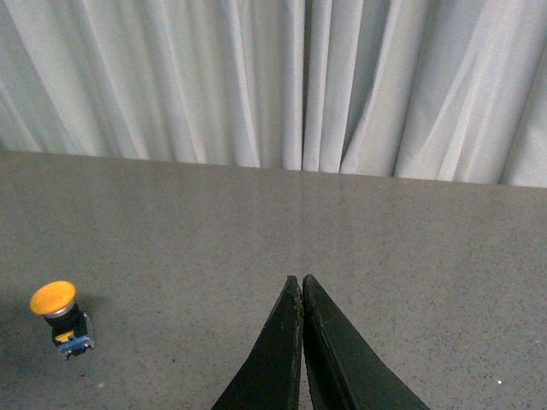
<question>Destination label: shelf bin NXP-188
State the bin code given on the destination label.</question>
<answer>The bin code is NXP-188.</answer>
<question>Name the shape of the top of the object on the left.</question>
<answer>Round, like a disc</answer>
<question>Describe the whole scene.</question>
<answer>A speckled grey surface stretches back to a pale, pleated curtain. A small device with a round yellow-orange top, a black body and a blue part lies on the left. Two dark pointed gripper fingers reach in from the bottom edge.</answer>
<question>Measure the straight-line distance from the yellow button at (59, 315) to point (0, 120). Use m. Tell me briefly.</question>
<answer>Straight line: 0.689 m.</answer>
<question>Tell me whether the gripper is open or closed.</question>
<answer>The gripper looks closed, with its two dark fingers meeting at the tips.</answer>
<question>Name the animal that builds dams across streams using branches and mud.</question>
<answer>The beaver</answer>
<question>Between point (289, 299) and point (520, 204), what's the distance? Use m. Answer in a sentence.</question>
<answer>I get 0.606 m.</answer>
